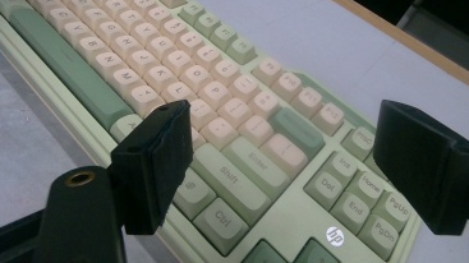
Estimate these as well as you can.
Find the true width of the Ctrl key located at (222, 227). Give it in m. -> 0.016 m
